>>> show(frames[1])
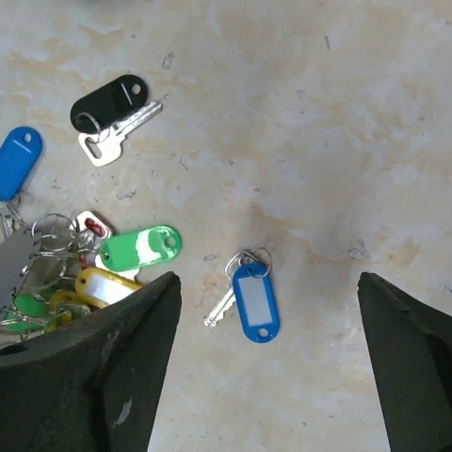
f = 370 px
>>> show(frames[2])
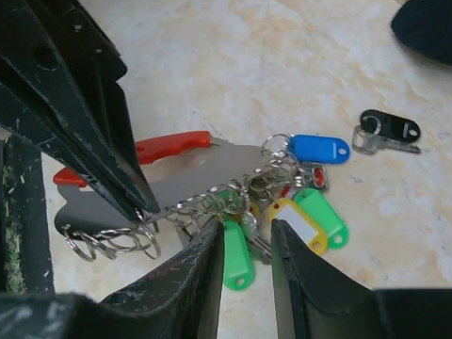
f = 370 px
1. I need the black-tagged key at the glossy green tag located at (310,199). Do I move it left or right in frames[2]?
left
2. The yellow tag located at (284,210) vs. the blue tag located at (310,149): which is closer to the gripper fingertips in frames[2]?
yellow tag
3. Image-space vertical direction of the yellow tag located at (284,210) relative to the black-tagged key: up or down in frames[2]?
down
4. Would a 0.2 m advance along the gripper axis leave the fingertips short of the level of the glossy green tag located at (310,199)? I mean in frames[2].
No
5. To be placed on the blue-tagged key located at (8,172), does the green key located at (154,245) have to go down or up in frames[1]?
up
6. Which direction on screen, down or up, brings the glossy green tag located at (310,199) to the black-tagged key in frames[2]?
up
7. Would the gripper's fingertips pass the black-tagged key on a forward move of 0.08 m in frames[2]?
No
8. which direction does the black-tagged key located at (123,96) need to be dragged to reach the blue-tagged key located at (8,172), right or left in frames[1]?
left
